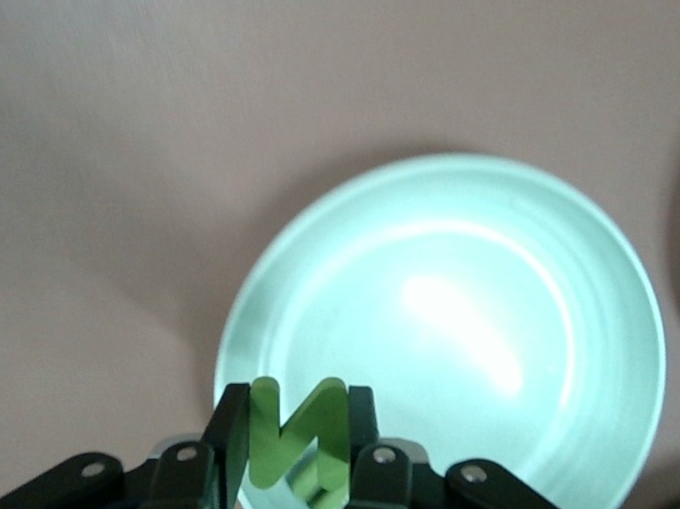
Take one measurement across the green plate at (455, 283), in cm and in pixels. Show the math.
Physical size ≈ 18.4 cm
Edges: (271, 245), (663, 384)
Size in the image = √((663 − 271)² + (384 − 245)²) = 416 px
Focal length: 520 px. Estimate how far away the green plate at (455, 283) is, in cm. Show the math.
Depth = focal length × physical size ÷ size in the image = 520 × 18.4 ÷ 416 = 23.0 cm
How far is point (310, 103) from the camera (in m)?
0.22
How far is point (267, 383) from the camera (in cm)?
15.0
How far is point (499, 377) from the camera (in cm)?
24.3
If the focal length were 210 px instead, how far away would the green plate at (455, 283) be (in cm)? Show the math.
Depth = focal length × physical size ÷ size in the image = 210 × 18.4 ÷ 416 = 9.3 cm
